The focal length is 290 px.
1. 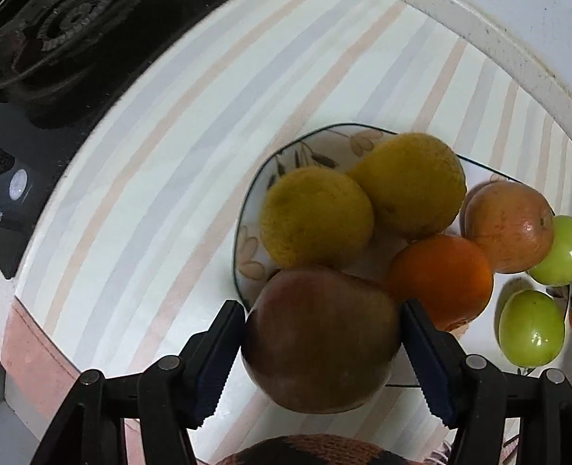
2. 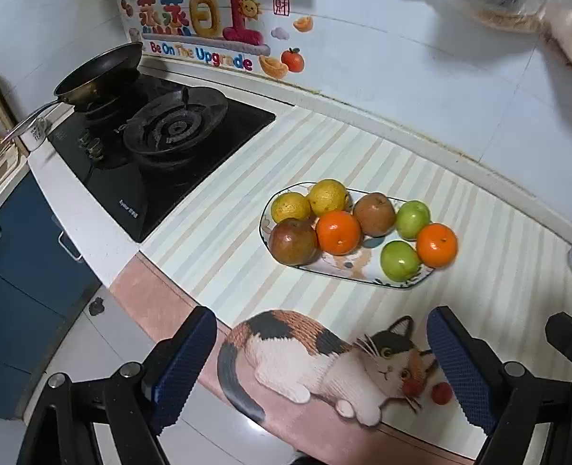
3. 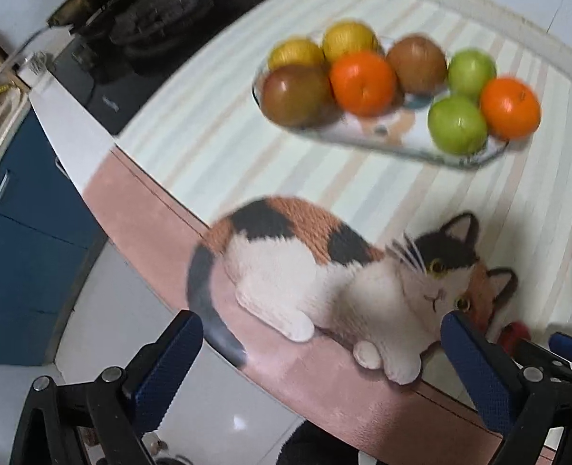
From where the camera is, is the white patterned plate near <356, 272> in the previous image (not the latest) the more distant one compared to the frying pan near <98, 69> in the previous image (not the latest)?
no
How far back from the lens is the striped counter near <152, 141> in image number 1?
approximately 19.8 centimetres
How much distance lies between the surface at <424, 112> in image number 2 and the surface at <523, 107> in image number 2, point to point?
approximately 19.7 centimetres
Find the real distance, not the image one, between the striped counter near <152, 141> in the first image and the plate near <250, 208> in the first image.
approximately 10.5 centimetres
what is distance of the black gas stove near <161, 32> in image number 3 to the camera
approximately 38.1 centimetres
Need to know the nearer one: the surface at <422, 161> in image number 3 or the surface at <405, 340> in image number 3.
the surface at <405, 340> in image number 3
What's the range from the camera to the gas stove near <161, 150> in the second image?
approximately 51.0 centimetres
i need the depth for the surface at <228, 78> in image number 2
approximately 71.3 centimetres
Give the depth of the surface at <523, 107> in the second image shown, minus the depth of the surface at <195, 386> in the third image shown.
-67.4 centimetres
